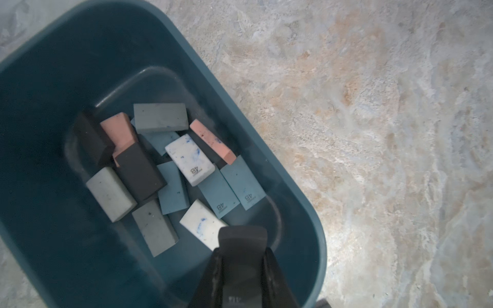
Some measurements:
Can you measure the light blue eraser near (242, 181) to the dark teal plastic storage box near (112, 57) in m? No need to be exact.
About 0.15 m

